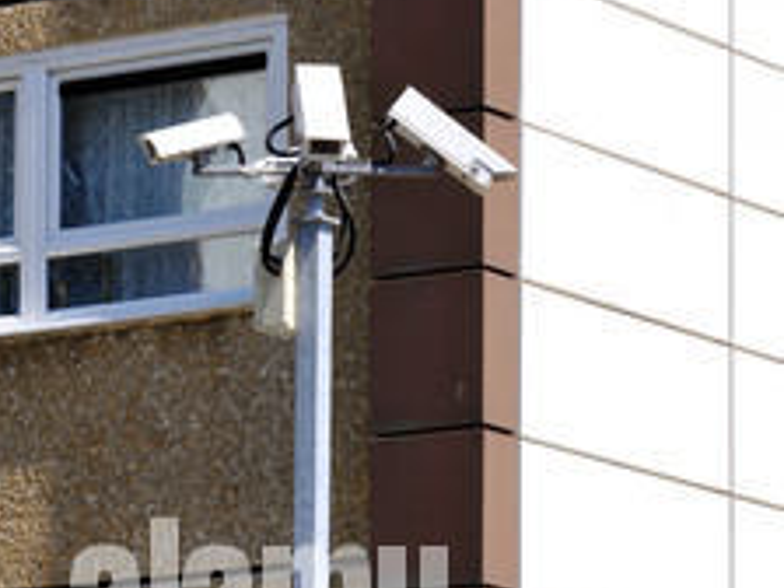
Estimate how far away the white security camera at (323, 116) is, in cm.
1449.2
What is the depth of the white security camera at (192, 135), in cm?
1472.7
